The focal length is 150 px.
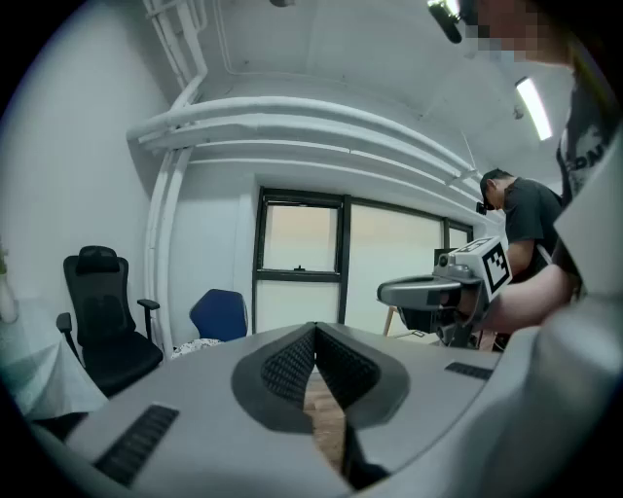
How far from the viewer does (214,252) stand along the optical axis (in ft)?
3.559

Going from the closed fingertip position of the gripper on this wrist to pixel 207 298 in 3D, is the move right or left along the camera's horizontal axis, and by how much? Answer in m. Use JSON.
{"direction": "left", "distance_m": 0.750}

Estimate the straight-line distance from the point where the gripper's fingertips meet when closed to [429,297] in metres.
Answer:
0.140

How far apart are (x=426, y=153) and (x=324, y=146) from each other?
92.5 cm

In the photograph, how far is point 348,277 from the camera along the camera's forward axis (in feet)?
5.067

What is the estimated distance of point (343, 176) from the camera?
1258 millimetres

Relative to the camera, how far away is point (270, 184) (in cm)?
134.1

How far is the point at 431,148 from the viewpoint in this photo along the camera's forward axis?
0.873 meters

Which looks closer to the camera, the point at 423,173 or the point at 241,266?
the point at 241,266

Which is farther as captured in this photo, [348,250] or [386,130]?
[348,250]

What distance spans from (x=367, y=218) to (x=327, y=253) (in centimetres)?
62.3

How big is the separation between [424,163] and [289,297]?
189.5cm

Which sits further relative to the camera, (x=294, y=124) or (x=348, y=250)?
(x=348, y=250)

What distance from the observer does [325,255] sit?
1562 millimetres

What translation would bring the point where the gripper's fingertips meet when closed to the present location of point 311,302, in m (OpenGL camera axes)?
(-0.003, -0.491, -1.382)

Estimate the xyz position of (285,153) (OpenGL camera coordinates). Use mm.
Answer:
(-233, 879, -1175)

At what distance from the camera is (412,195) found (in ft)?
4.522

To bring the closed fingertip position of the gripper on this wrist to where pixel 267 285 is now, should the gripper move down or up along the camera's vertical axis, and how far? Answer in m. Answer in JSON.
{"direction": "down", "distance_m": 0.305}

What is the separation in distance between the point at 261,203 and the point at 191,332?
4.617ft

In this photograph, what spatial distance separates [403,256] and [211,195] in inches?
85.56

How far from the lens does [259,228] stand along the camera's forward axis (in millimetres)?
1405

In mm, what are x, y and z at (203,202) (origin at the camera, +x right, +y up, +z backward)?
(-935, 415, -1079)

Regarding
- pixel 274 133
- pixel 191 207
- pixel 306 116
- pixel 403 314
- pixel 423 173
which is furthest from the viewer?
pixel 423 173

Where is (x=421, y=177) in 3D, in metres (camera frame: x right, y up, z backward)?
(1.232, 0.823, -1.330)

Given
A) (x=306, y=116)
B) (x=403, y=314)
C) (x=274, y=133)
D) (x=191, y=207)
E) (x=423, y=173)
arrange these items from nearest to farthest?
(x=403, y=314) → (x=306, y=116) → (x=274, y=133) → (x=191, y=207) → (x=423, y=173)

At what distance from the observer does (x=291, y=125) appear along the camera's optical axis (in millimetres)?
857

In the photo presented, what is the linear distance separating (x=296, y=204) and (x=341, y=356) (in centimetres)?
148.3
